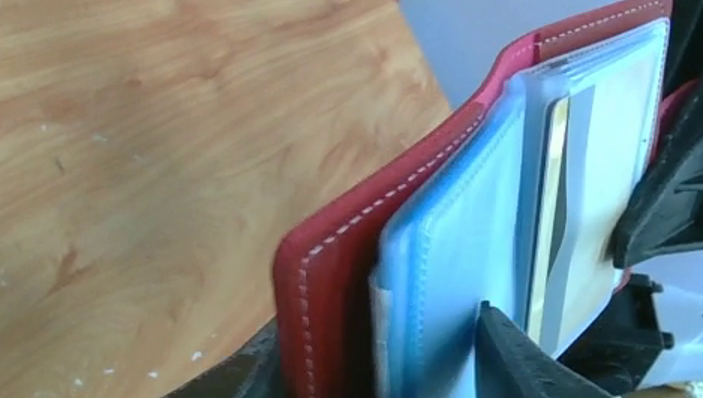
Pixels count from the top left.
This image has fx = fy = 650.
The photo places the red cover at pixel <338, 311> at a depth of 10.4 centimetres.
Comparing pixel <206, 217> and pixel <309, 235>, the more distant object is pixel <206, 217>.
Relative to the camera, pixel <616, 195> sits at a depth of 18.7 centimetres.
